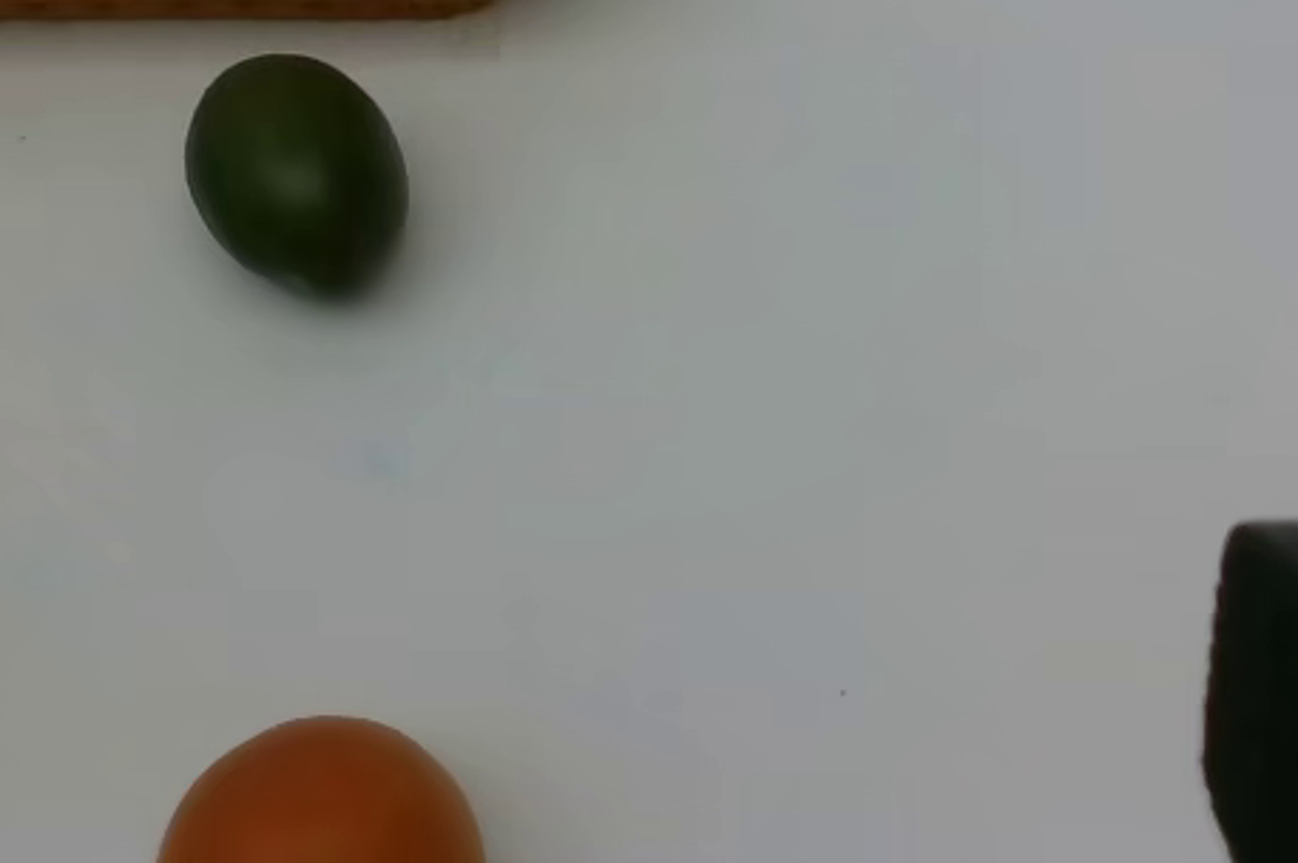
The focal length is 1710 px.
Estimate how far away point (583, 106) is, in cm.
54.8
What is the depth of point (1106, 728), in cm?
39.8
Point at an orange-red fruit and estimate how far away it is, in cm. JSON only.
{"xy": [325, 801], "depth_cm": 33.5}
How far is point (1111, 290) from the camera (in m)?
0.48
